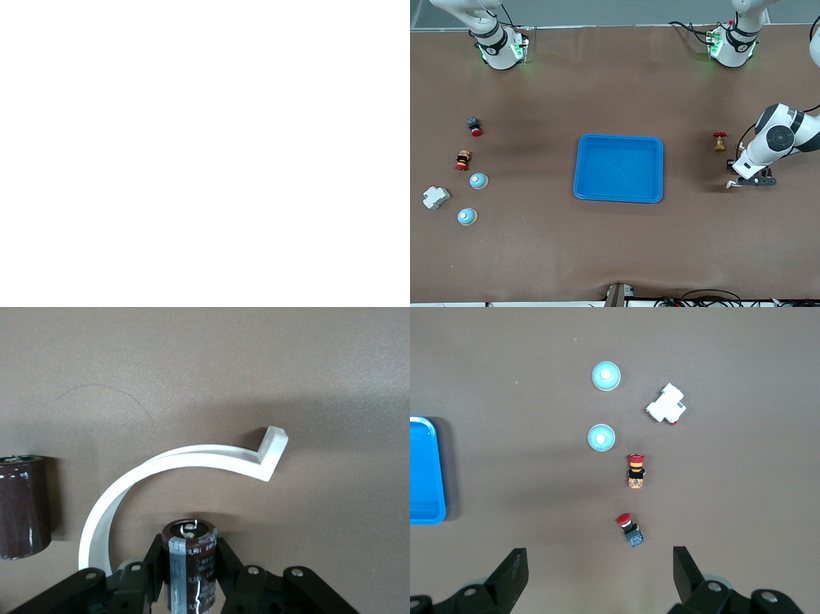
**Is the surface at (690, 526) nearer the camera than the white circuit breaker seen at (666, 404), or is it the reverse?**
The white circuit breaker seen at (666, 404)

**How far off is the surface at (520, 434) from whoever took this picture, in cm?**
~59.1 cm

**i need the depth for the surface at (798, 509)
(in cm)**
~61.2 cm

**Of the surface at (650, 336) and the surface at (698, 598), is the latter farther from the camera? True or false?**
False

